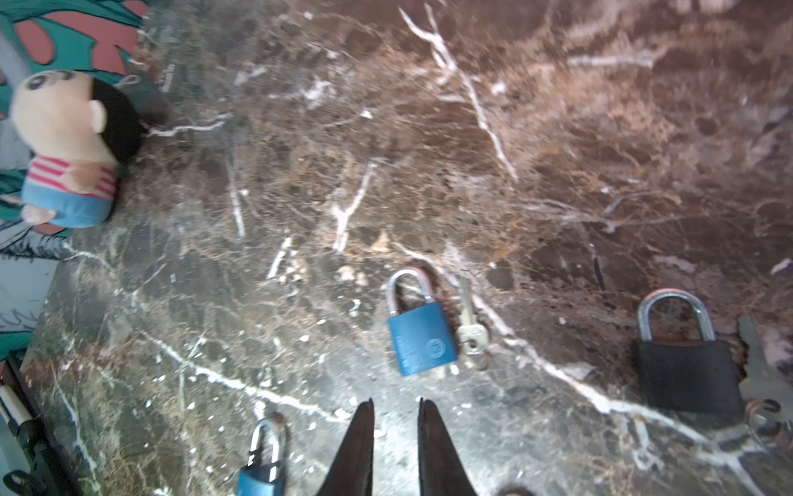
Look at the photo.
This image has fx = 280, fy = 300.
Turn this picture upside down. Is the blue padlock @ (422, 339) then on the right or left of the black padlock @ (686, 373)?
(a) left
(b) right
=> (b)
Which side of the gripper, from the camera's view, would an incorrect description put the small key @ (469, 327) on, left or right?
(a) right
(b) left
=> (b)
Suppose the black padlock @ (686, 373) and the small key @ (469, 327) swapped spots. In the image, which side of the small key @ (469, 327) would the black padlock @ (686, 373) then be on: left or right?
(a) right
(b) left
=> (b)
